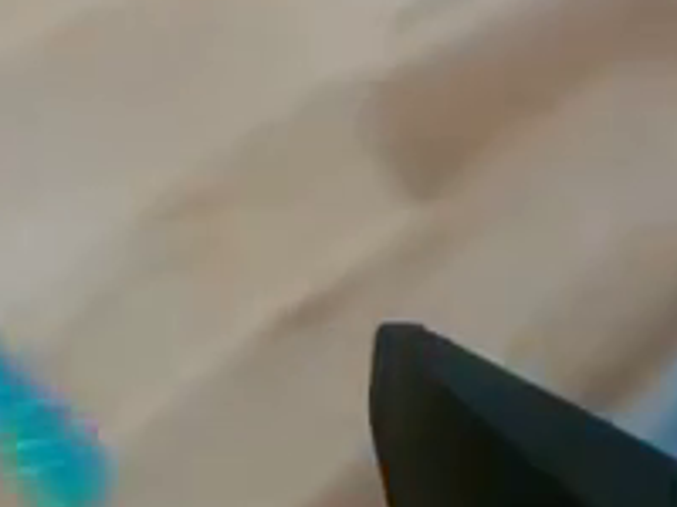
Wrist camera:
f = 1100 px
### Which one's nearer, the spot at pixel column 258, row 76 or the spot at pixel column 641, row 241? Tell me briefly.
The spot at pixel column 258, row 76.

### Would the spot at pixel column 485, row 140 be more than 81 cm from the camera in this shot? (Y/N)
N.

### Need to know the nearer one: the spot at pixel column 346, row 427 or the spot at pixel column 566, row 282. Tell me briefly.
It looks like the spot at pixel column 346, row 427 is nearer.

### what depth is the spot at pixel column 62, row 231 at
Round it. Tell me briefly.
It's roughly 25 cm from the lens.

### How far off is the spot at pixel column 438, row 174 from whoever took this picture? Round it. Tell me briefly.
33 cm from the camera.

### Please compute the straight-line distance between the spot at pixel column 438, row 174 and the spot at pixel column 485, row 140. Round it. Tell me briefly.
About 2 cm, straight-line.

